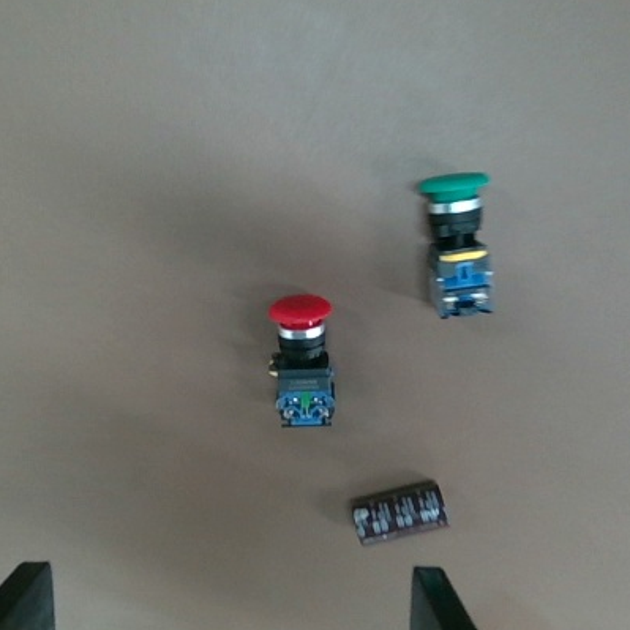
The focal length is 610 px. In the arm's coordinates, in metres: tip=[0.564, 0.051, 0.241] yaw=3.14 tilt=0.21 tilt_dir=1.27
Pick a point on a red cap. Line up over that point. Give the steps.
Red cap: pixel (297, 313)
Going straight down, the gripper lands at: (279, 343)
Error right in the picture ≈ 0.011 m
Error up in the picture ≈ 0.020 m
Picture right, in the arm's axes = (cos(yaw), sin(yaw)) = (cos(3.14), sin(3.14)) = (-1.000, 0.002)
Picture up, in the arm's axes = (-sin(yaw), cos(yaw)) = (-0.002, -1.000)
Move = error right * picture right + error up * picture up = 0.011 * (-1.000, 0.002) + 0.020 * (-0.002, -1.000) = (-0.011, -0.020) m
Goal = tip + move = (0.564, 0.051) + (-0.011, -0.020) = (0.553, 0.031) m
Length of the move = sqrt((-0.011)^2 + (-0.020)^2) = 0.023 m
Lined up to begin with (within 0.02 m)? 0.023 >= 0.02, so no
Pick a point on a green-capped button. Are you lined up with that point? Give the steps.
Green-capped button: pixel (444, 190)
Going straight down, the gripper lands at: (279, 343)
Error right in the picture ≈ 0.092 m
Error up in the picture ≈ 0.090 m
Picture right, in the arm's axes = (cos(yaw), sin(yaw)) = (cos(3.14), sin(3.14)) = (-1.000, 0.002)
Picture up, in the arm's axes = (-sin(yaw), cos(yaw)) = (-0.002, -1.000)
Move = error right * picture right + error up * picture up = 0.092 * (-1.000, 0.002) + 0.090 * (-0.002, -1.000) = (-0.092, -0.090) m
Goal = tip + move = (0.564, 0.051) + (-0.092, -0.090) = (0.472, -0.039) m
Length of the move = sqrt((-0.092)^2 + (-0.090)^2) = 0.129 m
Lined up (within 0.02 m)? 0.129 >= 0.02, so no
